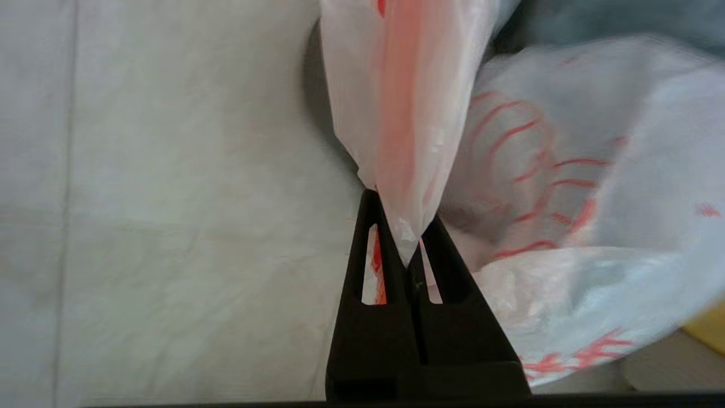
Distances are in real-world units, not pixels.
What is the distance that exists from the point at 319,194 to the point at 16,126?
278 mm

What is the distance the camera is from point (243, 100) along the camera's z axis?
1.209 ft

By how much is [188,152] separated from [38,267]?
18.3 cm

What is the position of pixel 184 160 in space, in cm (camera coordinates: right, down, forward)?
(-17.7, -5.0, 36.9)

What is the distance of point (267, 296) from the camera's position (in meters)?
0.463

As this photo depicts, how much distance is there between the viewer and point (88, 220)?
36.0cm

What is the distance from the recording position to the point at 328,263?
479 mm

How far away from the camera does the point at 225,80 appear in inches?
14.06

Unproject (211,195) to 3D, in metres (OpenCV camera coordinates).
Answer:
(-0.159, -0.015, 0.391)

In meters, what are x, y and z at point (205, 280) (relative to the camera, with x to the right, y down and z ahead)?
(-0.179, 0.081, 0.425)

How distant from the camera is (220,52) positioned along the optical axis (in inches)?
13.67

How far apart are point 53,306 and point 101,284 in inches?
1.93

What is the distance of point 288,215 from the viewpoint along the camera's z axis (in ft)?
1.416

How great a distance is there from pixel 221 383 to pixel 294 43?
1.414 feet

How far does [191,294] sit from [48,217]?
154 mm

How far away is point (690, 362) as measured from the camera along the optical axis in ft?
1.819

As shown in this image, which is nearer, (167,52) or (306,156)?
(167,52)

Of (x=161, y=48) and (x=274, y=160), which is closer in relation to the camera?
(x=161, y=48)

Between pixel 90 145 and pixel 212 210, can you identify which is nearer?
pixel 90 145

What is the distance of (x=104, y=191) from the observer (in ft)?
1.166

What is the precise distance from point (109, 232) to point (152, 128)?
4.55 inches
